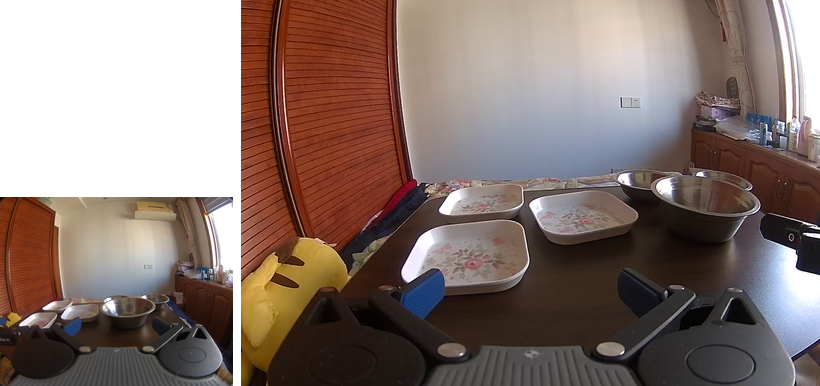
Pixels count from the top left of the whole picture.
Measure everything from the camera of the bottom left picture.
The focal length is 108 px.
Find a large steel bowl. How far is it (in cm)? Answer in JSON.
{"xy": [127, 312], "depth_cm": 38.9}
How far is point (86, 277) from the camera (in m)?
2.253
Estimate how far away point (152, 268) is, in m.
2.103
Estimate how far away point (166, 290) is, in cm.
216.6
